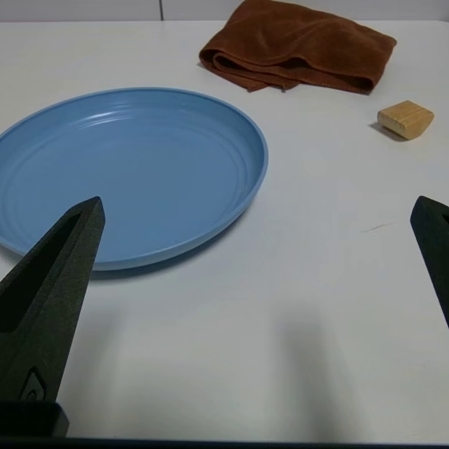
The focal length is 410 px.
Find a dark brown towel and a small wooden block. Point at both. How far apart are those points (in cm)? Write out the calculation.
Dark brown towel: at (285, 44), depth ≈ 42.7 cm
Small wooden block: at (405, 117), depth ≈ 33.0 cm
Offset across the image ≈ 13.2 cm
Depth offset = 42.7 − 33.0 = 9.7 cm
Distance = √(offset across the image² + depth offset²) = √(13.2² + 9.7²) = 16.4 cm
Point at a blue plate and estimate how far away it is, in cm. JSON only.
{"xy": [156, 148], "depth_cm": 32.2}
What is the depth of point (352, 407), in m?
0.181
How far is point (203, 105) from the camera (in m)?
0.337
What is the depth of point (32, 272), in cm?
8.7
